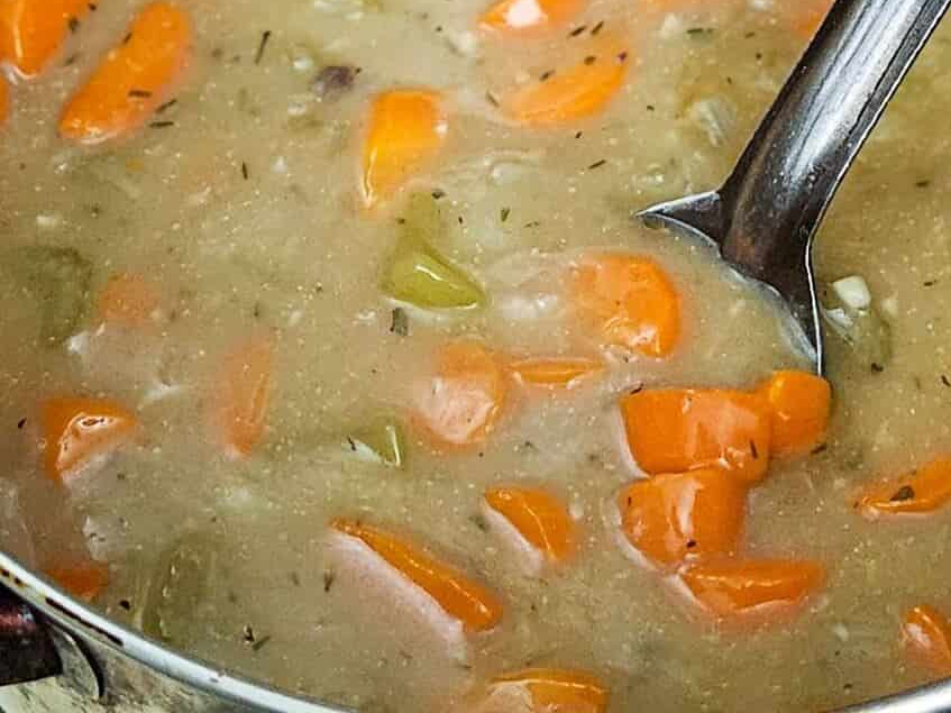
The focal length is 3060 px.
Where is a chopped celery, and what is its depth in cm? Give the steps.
Position in the image: (177, 587)
Opposite edges: (155, 638), (202, 537)
Apparent size = √((202 − 155)² + (638 − 537)²) = 111 px
True size ≈ 1.9 cm
Distance = focal length × true size ÷ apparent size = 3060 × 1.9 ÷ 111 = 52.4 cm
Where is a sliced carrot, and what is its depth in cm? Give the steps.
Position in the image: (429, 576)
Opposite edges: (339, 517), (499, 621)
Apparent size = √((499 − 339)² + (621 − 517)²) = 191 px
True size ≈ 3.2 cm
Distance = focal length × true size ÷ apparent size = 3060 × 3.2 ÷ 191 = 51.3 cm
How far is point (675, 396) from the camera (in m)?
0.533
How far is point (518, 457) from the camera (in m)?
0.537
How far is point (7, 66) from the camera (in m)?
0.602
